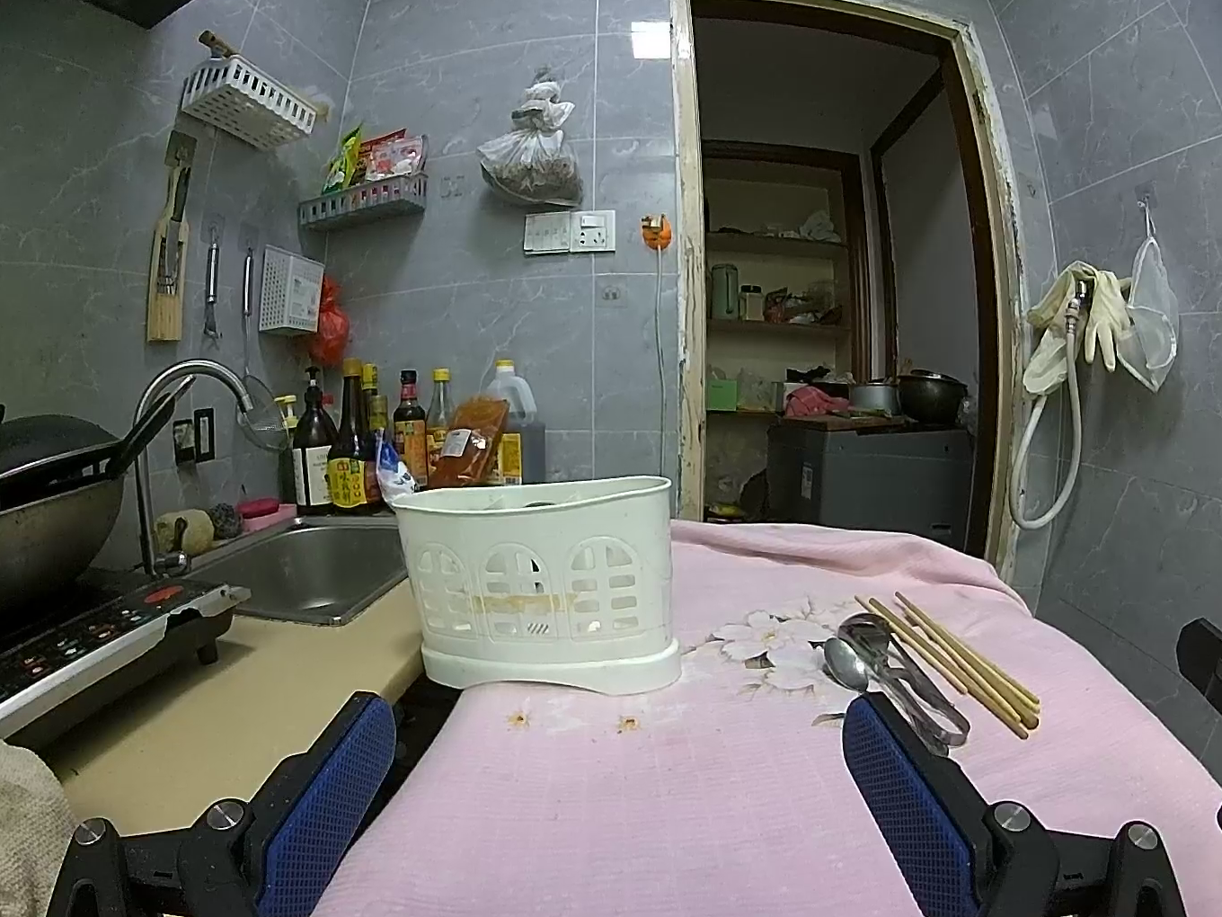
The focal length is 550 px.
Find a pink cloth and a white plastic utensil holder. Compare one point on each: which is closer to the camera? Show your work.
Pink cloth: at (612, 833), depth ≈ 21.5 cm
White plastic utensil holder: at (540, 589), depth ≈ 32.9 cm
Comparison: 21.5 < 32.9
Closer to the camera: pink cloth
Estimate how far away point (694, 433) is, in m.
1.006
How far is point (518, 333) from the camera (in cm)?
97.0
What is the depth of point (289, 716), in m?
0.283
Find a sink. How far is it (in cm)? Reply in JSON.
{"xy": [300, 565], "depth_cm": 78.9}
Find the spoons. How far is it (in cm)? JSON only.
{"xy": [883, 665], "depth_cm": 35.4}
